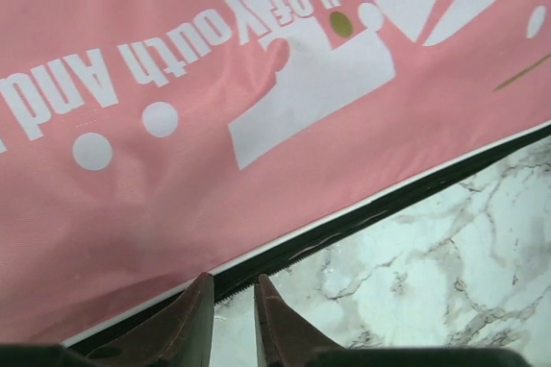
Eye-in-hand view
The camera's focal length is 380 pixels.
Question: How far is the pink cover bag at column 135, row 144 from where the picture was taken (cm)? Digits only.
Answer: 13.2

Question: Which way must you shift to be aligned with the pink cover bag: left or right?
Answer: left

